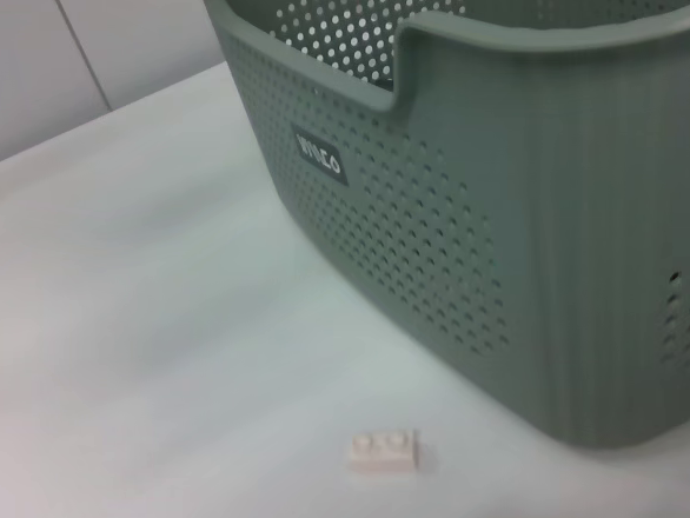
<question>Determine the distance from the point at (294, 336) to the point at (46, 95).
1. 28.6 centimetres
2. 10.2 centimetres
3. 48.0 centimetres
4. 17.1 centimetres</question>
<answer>3. 48.0 centimetres</answer>
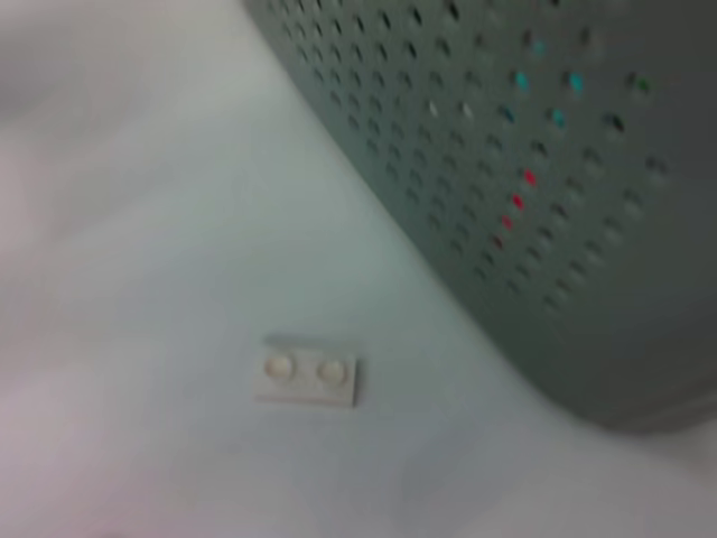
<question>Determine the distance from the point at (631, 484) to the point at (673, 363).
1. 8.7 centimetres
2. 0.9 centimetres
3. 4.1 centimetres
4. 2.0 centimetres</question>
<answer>1. 8.7 centimetres</answer>
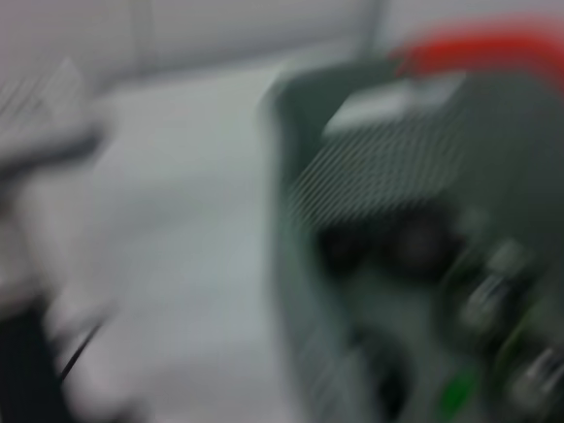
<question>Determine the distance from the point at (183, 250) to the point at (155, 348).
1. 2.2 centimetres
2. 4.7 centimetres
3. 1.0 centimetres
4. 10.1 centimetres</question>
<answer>4. 10.1 centimetres</answer>
